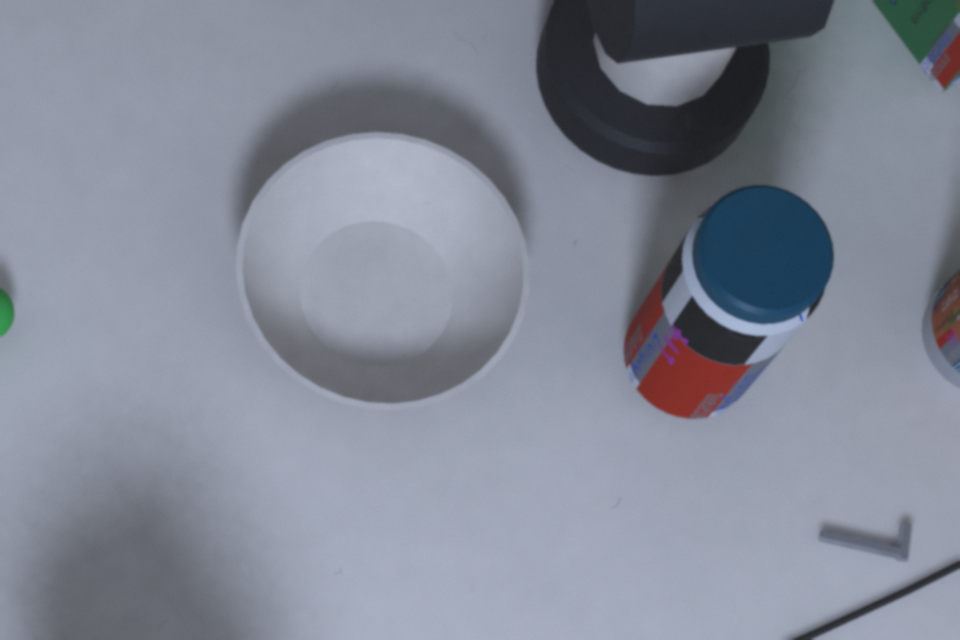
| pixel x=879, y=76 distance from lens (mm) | 1161 |
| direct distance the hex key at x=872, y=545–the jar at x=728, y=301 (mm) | 184 |
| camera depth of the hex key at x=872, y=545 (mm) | 1075 |
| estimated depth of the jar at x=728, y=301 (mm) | 951 |
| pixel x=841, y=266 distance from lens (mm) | 1124 |
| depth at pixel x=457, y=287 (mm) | 1087 |
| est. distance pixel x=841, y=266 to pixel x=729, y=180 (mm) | 68 |
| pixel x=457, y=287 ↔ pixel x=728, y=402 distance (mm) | 136 |
